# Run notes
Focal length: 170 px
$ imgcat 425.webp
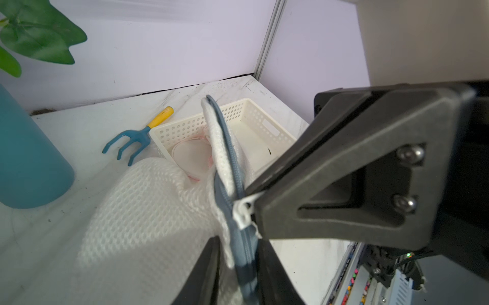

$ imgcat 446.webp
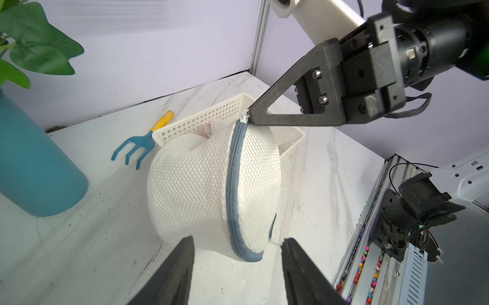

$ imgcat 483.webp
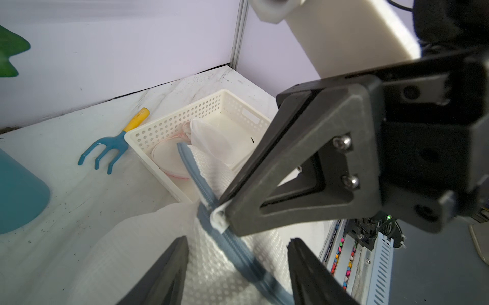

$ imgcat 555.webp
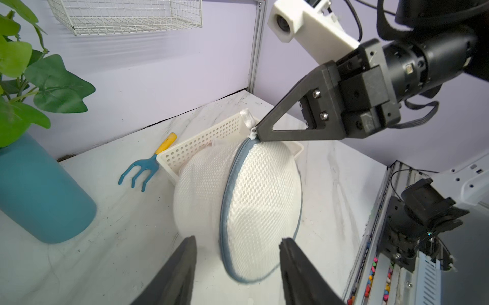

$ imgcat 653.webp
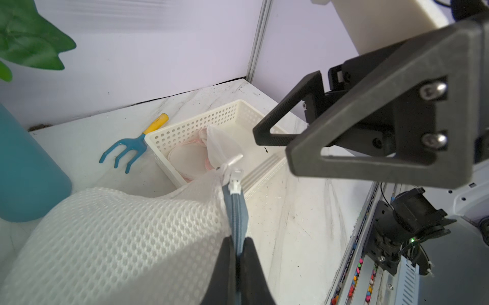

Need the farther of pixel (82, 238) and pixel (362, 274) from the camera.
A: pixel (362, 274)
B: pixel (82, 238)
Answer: A
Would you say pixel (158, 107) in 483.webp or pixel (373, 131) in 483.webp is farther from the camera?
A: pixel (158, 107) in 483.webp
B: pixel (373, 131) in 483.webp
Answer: A
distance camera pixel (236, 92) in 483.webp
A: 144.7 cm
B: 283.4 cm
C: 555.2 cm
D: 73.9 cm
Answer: D
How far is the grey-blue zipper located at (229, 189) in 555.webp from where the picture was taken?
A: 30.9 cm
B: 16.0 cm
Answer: B
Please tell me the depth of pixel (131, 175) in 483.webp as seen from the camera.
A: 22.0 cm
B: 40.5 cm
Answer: B
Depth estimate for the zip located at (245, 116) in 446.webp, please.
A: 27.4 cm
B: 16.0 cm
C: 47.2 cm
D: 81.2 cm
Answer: B
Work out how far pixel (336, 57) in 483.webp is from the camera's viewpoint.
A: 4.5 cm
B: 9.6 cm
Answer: B
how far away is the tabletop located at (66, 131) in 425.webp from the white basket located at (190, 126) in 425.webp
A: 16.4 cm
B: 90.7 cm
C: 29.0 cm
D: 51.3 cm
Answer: C
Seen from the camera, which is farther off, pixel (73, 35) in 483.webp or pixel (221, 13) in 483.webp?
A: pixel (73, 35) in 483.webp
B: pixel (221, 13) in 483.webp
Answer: B
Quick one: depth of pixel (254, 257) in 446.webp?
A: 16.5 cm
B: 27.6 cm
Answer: A
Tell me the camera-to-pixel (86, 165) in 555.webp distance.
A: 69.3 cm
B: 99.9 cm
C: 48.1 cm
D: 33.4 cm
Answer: C
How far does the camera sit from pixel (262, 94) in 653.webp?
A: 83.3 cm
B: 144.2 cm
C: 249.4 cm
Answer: A
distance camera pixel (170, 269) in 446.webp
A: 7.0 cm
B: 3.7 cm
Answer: A
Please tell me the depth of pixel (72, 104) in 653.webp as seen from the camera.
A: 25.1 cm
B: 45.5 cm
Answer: B
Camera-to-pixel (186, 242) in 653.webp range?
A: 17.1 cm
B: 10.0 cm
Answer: B
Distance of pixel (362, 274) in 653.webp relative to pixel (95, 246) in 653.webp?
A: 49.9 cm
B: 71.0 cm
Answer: A
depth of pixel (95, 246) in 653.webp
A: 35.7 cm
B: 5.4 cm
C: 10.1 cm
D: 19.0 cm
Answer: C
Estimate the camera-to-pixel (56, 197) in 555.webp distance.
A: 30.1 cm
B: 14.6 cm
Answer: A
